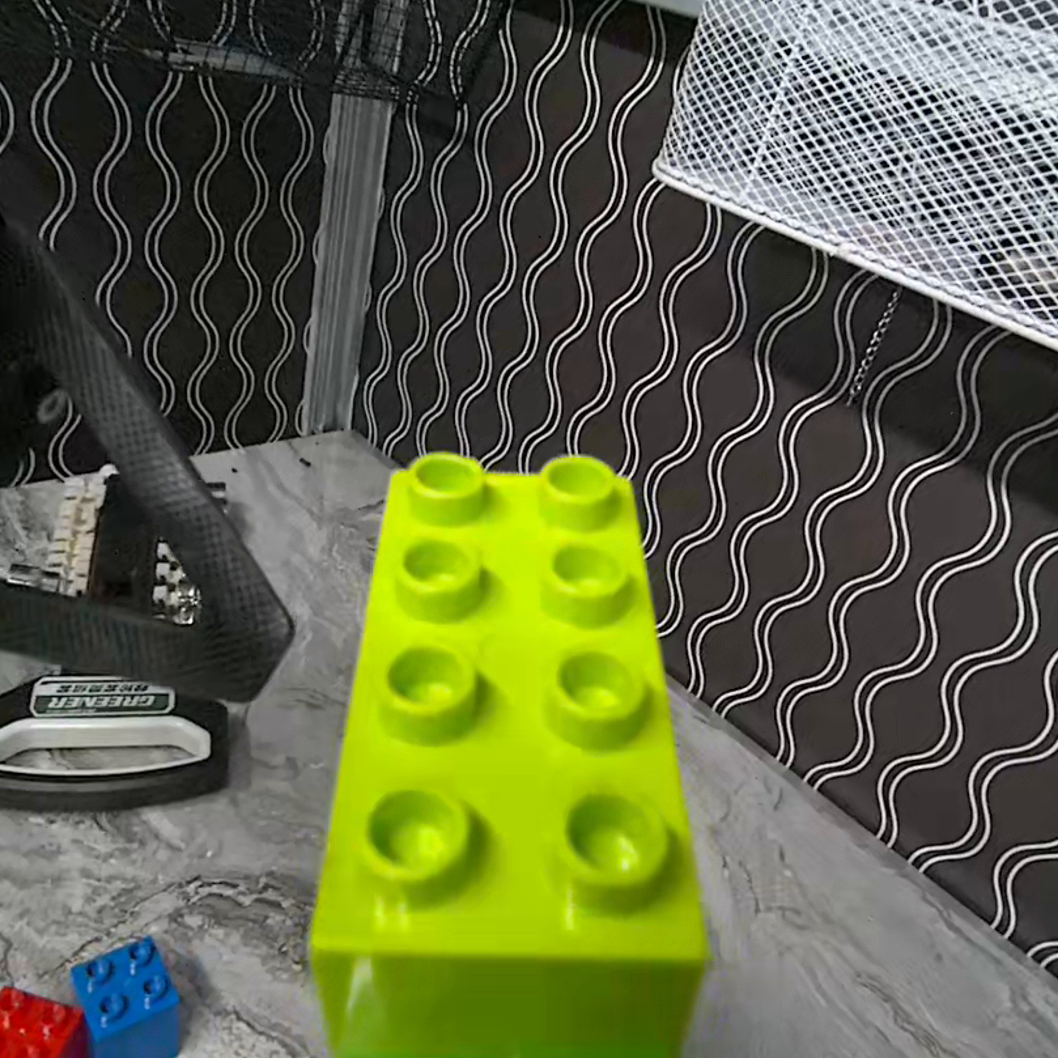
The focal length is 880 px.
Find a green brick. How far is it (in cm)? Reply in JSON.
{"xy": [508, 918], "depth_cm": 7.1}
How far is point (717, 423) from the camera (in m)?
0.62
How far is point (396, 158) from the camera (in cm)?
77.0
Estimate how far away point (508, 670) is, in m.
0.09
